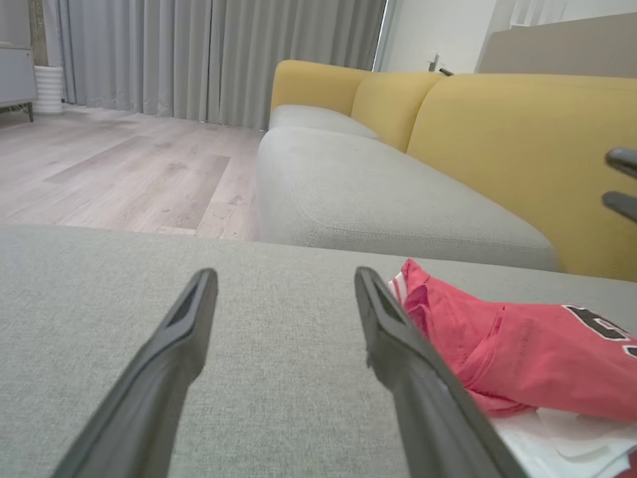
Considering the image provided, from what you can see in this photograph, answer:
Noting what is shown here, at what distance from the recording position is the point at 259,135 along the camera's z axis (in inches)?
126.83

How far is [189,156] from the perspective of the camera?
2.137 meters

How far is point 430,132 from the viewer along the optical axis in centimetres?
144.8

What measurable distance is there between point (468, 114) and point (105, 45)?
3398 mm

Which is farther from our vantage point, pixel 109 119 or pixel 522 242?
pixel 109 119

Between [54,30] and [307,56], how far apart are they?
2.324 m

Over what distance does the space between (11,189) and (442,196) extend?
1.556 m

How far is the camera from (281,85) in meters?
2.723

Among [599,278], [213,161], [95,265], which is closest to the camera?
[95,265]

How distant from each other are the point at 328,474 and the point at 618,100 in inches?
35.47

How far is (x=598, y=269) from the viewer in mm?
705

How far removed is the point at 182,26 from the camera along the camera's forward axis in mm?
3097

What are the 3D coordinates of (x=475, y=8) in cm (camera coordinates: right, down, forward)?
(78.0, -115.0, 180.4)

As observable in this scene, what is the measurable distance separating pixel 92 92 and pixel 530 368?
408.0 cm

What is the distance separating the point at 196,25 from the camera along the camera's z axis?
3111mm

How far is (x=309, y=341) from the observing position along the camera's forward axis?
248 mm

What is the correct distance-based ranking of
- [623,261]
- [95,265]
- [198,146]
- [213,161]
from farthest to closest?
[198,146]
[213,161]
[623,261]
[95,265]

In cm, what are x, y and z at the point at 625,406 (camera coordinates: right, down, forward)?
(16.7, 9.2, 19.3)

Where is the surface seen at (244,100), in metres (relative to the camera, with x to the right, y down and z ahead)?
(-0.739, -1.393, 3.439)

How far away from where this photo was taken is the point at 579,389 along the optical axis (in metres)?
0.198

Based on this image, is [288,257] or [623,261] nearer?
[288,257]

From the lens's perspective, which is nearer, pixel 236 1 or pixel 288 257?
pixel 288 257

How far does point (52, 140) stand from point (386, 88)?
202.5cm
